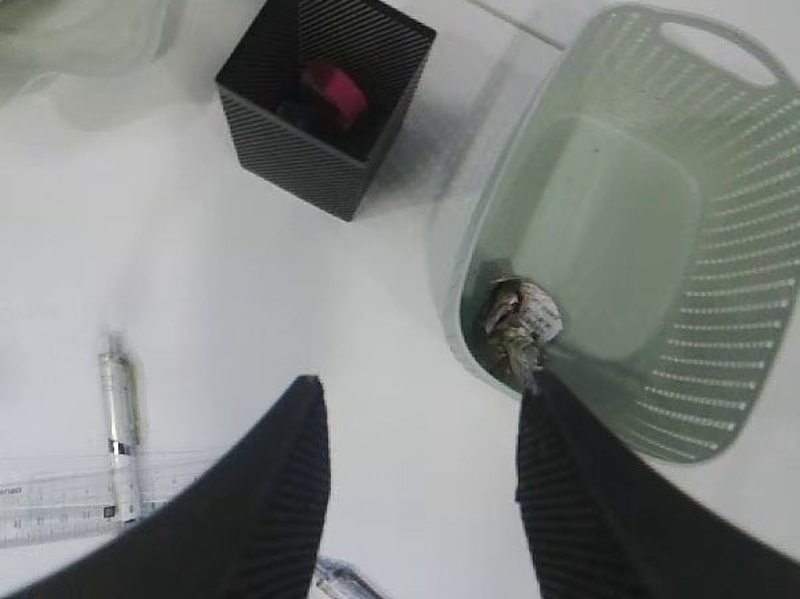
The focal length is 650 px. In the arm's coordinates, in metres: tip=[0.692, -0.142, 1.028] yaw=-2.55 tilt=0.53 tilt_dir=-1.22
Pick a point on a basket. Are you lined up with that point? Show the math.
Basket: at (657, 187)
Going straight down, the gripper lands at: (352, 338)
Gap right in the image ≈ 0.192 m
Gap up in the image ≈ 0.092 m
Image right, in the arm's axes = (cos(yaw), sin(yaw)) = (cos(-2.55), sin(-2.55)) = (-0.830, -0.558)
Image up, in the arm's axes = (-sin(yaw), cos(yaw)) = (0.558, -0.830)
Move = gap right × image right + gap up × image up = 0.192 × (-0.830, -0.558) + 0.092 × (0.558, -0.830) = (-0.108, -0.183) m
New position = tip + move = (0.692, -0.142) + (-0.108, -0.183) = (0.584, -0.325) m
Length of the move = √((-0.108)² + (-0.183)²) = 0.212 m
Lined up (within 0.02 m)? 0.212 ≥ 0.02, so no
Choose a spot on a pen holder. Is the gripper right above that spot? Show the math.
Pen holder: at (316, 17)
Going straight down, the gripper lands at: (352, 338)
Gap right in the image ≈ -0.020 m
Gap up in the image ≈ 0.158 m
Image right, in the arm's axes = (cos(yaw), sin(yaw)) = (cos(-2.55), sin(-2.55)) = (-0.830, -0.558)
Image up, in the arm's axes = (-sin(yaw), cos(yaw)) = (0.558, -0.830)
Move = gap right × image right + gap up × image up = -0.020 × (-0.830, -0.558) + 0.158 × (0.558, -0.830) = (0.105, -0.120) m
New position = tip + move = (0.692, -0.142) + (0.105, -0.120) = (0.797, -0.262) m
Length of the move = √(0.105² + (-0.120)²) = 0.159 m
Lined up (within 0.02 m)? 0.159 ≥ 0.02, so no
